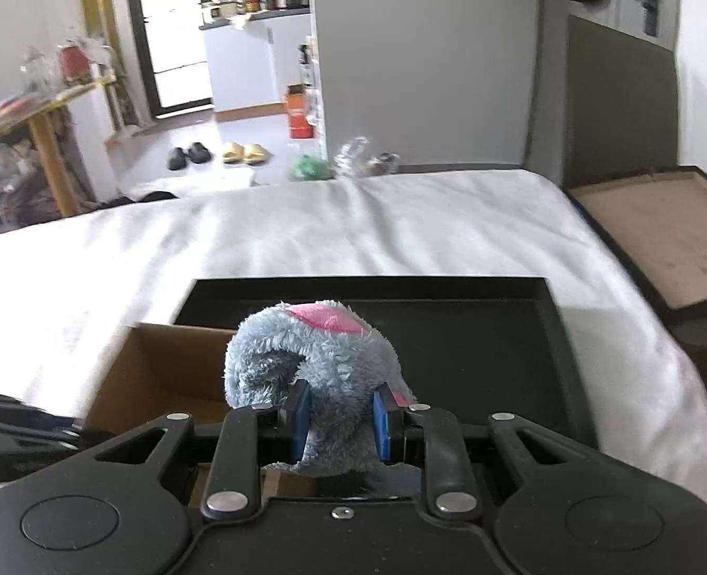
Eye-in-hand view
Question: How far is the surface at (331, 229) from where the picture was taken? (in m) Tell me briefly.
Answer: The surface at (331, 229) appears at a camera distance of 0.565 meters.

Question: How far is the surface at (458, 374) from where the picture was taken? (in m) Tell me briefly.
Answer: The surface at (458, 374) appears at a camera distance of 0.351 meters.

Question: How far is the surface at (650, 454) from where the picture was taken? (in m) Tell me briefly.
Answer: The surface at (650, 454) appears at a camera distance of 0.252 meters.

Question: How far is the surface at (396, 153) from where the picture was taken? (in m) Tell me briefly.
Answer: The surface at (396, 153) appears at a camera distance of 1.540 meters.

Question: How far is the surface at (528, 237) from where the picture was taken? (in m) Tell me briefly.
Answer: The surface at (528, 237) appears at a camera distance of 0.512 meters.

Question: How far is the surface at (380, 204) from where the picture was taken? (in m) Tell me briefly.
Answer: The surface at (380, 204) appears at a camera distance of 0.609 meters.

